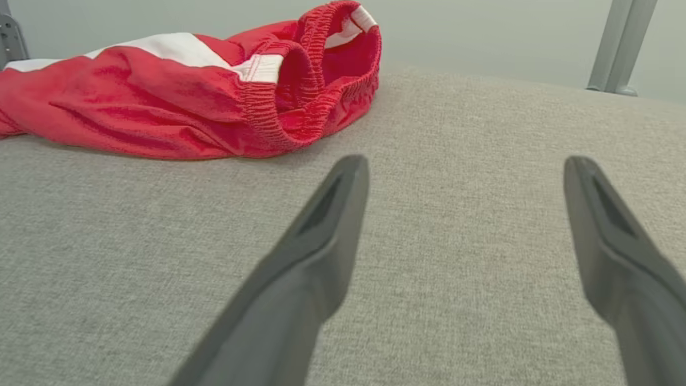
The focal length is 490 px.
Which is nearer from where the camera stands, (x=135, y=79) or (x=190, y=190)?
(x=190, y=190)

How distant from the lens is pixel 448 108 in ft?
1.26

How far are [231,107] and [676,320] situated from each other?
275 millimetres

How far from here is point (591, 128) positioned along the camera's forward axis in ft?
1.18

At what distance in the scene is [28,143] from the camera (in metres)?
0.35

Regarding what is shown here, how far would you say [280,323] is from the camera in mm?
74

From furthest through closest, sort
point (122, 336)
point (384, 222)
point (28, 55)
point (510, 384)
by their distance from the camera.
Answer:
point (28, 55)
point (384, 222)
point (122, 336)
point (510, 384)

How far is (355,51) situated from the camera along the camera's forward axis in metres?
0.39

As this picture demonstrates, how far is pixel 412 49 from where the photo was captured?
0.77 metres

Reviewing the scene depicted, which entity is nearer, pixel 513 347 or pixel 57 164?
pixel 513 347

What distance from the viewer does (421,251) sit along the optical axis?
0.26 metres

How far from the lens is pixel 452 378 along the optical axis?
209 millimetres

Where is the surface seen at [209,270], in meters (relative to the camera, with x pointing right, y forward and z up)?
(-0.063, 0.260, -0.037)

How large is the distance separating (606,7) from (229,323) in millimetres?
781

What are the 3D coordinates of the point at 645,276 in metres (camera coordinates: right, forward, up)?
(0.045, 0.067, -0.013)

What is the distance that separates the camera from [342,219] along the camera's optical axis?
0.296 feet

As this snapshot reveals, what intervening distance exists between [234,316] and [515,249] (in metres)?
0.21

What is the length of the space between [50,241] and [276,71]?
14.3 cm

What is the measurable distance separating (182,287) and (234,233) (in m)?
0.04

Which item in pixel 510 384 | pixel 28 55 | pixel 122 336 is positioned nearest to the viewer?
pixel 510 384

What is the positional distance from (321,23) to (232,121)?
0.11 m

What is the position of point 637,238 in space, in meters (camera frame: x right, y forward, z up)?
(0.048, 0.074, -0.008)

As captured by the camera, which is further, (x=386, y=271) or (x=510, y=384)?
(x=386, y=271)
